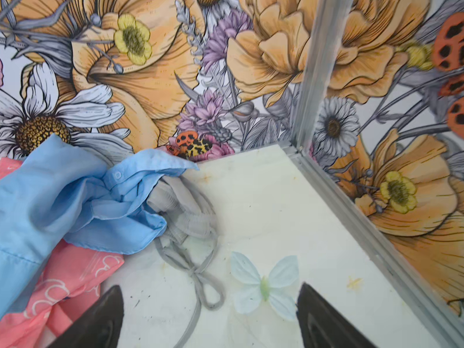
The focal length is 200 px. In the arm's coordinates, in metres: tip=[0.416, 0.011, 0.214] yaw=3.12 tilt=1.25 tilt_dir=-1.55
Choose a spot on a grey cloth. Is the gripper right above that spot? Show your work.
Grey cloth: at (187, 210)
Where the gripper would land: below the picture
Offset right in the picture ≈ -0.052 m
Offset up in the picture ≈ 0.163 m
Picture right, in the arm's axes = (cos(yaw), sin(yaw)) = (cos(3.12), sin(3.12)) = (-1.000, 0.022)
Picture up, in the arm's axes = (-sin(yaw), cos(yaw)) = (-0.022, -1.000)
Move = offset right × picture right + offset up × picture up = -0.052 × (-1.000, 0.022) + 0.163 × (-0.022, -1.000) = (0.048, -0.164) m
New position = tip + move = (0.416, 0.011) + (0.048, -0.164) = (0.464, -0.153) m
Distance to move = √(0.048² + (-0.164)²) = 0.171 m
Lined up (within 0.02 m)? 0.171 ≥ 0.02, so no
